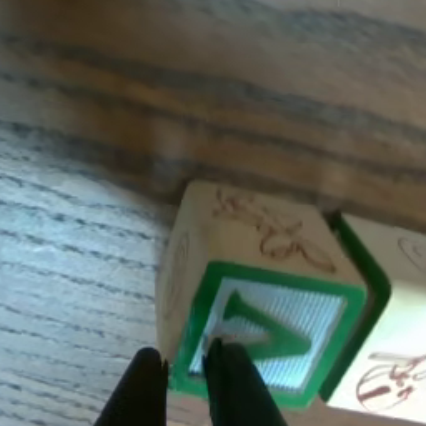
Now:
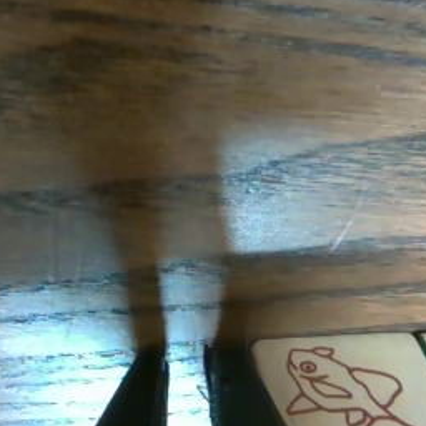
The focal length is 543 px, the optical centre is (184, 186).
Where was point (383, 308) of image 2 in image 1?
[342, 181]
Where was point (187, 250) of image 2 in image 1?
[220, 69]
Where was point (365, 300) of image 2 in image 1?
[332, 168]
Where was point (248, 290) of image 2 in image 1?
[251, 125]
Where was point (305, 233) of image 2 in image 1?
[309, 86]
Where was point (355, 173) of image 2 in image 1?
[359, 45]
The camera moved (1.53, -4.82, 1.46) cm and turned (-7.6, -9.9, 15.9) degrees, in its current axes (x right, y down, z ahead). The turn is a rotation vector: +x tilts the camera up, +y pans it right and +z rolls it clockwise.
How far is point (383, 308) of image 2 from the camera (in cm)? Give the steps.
In image 1: (342, 181)
Lens distortion: small
Without the rotation = (342, 181) rotated by (7.6, 9.9, -15.9) degrees = (434, 46)
Shift in y = 46 - 308 = -262 px
Pixels from centre = 46 - 186 = -140 px
Depth = (focal length * move down - pixels from centre * move ahead) / shift = (543 * (-4.82) - (-140) * 1.46) / (-262) = (-2617.26 - (-204.4)) / (-262) = -2412.86 / (-262) = 9.2 cm
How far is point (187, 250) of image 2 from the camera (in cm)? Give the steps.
In image 1: (220, 69)
Lens distortion: small
Without the rotation = (220, 69) rotated by (7.6, 9.9, -15.9) degrees = (272, -31)
Shift in y = -31 - 250 = -281 px
Pixels from centre = -31 - 186 = -217 px
Depth = (focal length * move down - pixels from centre * move ahead) / shift = (543 * (-4.82) - (-217) * 1.46) / (-281) = (-2617.26 - (-316.82)) / (-281) = -2300.44 / (-281) = 8.2 cm
